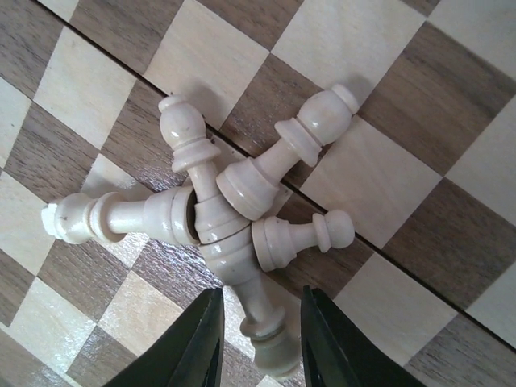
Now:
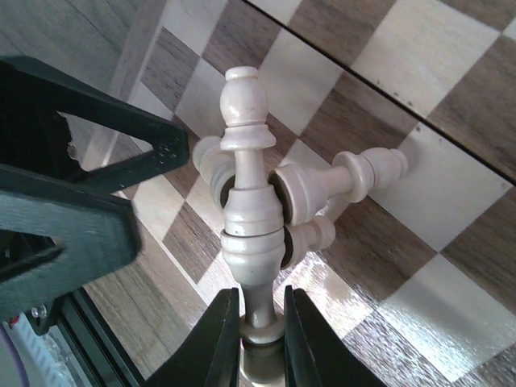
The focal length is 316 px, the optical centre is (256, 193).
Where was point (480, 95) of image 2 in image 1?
[260, 109]
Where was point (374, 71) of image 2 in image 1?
[166, 81]
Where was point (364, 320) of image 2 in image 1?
hidden
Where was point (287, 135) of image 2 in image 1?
[87, 149]
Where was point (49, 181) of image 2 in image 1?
moved
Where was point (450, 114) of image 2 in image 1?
[238, 127]
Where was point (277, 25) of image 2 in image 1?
[58, 21]
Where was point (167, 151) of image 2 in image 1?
moved
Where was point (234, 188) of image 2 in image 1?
moved
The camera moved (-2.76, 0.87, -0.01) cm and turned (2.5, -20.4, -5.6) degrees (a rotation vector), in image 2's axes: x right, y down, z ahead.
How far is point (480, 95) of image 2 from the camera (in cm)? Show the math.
In image 1: (260, 109)
Lens distortion: small
Corrected for the turn = (260, 109) rotated by (-2.5, 20.4, 5.6) degrees = (386, 125)
Parallax in x = 386 - 480 = -94 px
Pixels from centre = 386 - 256 = 130 px
Depth = (focal length * move right - pixels from centre * move ahead) / parallax = (316 * (-2.76) - 130 * (-0.01)) / (-94) = (-872.16 - (-1.3)) / (-94) = -870.86 / (-94) = 9.3 cm
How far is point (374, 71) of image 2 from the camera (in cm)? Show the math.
In image 1: (166, 81)
Lens distortion: small
Corrected for the turn = (166, 81) rotated by (-2.5, 20.4, 5.6) degrees = (291, 97)
Parallax in x = 291 - 374 = -83 px
Pixels from centre = 291 - 256 = 35 px
Depth = (focal length * move right - pixels from centre * move ahead) / parallax = (316 * (-2.76) - 35 * (-0.01)) / (-83) = (-872.16 - (-0.35)) / (-83) = -871.81 / (-83) = 10.5 cm
